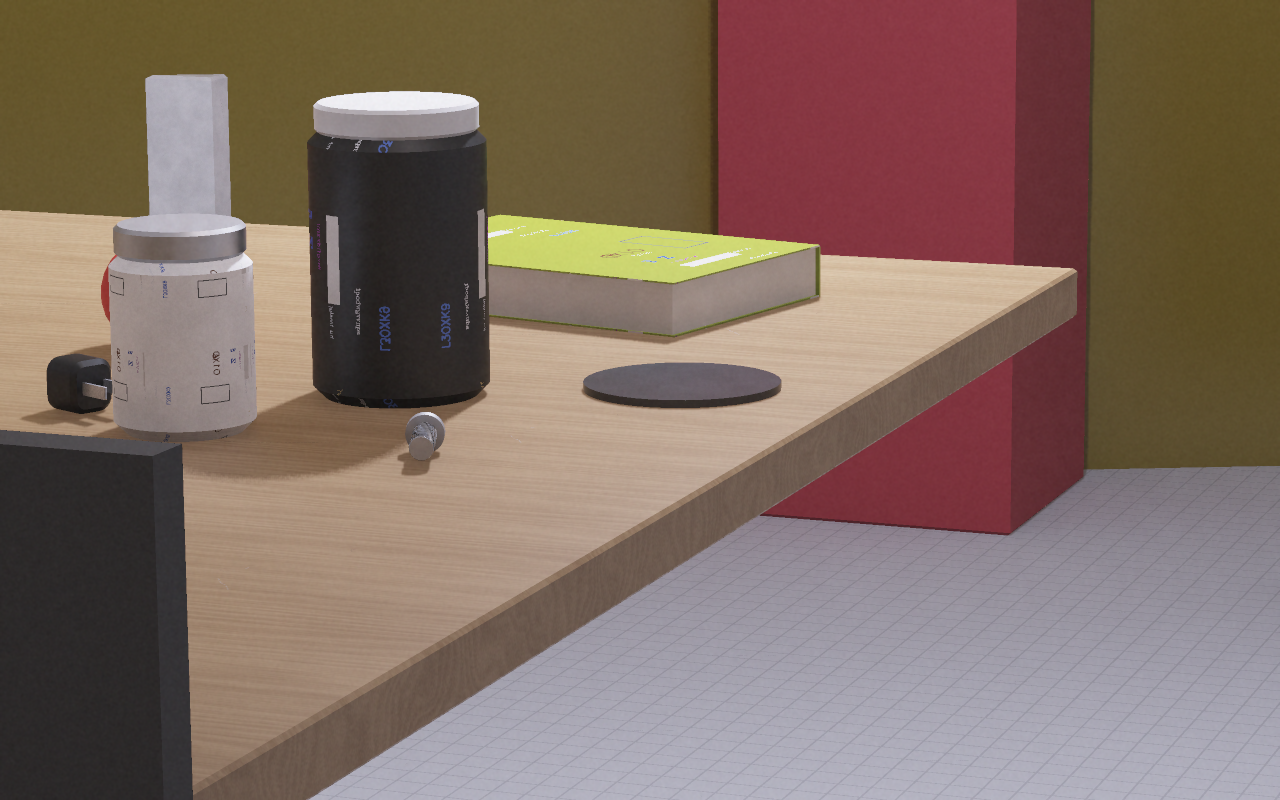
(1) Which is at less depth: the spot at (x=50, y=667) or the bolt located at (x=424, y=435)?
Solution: spot at (x=50, y=667)
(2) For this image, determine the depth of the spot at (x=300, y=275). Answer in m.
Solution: 2.34
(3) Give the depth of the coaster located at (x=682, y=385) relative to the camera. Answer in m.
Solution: 1.97
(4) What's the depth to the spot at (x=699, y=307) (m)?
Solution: 2.15
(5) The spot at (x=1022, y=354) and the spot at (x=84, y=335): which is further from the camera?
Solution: spot at (x=1022, y=354)
